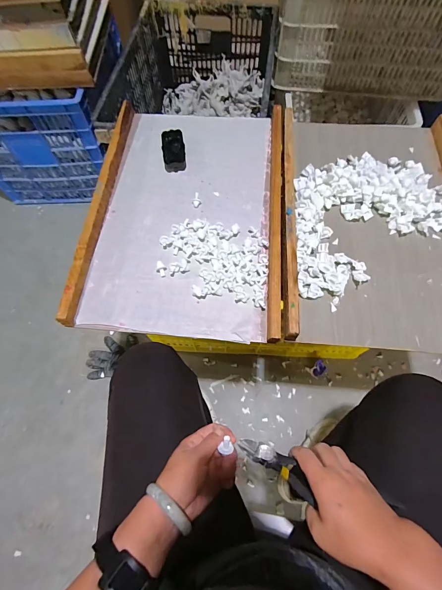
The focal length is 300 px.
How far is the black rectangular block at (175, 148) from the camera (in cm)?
72.8
